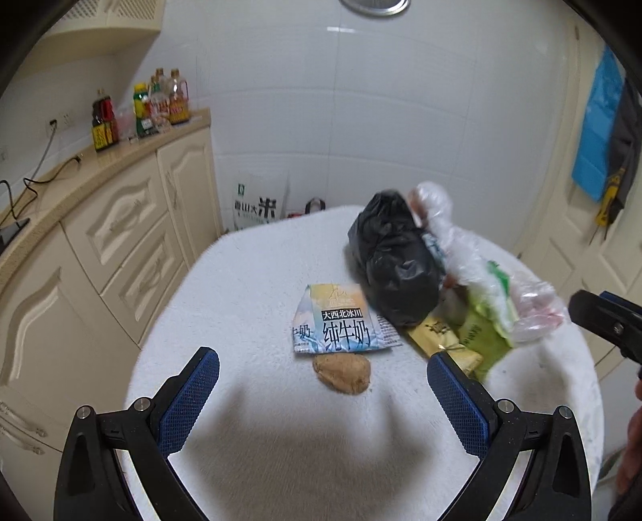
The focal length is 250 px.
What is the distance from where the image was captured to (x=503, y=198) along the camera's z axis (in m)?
0.786

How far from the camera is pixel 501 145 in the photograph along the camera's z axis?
67.3 cm

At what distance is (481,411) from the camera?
59mm

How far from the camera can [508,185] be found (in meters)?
0.747

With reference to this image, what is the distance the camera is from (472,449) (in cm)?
5.7
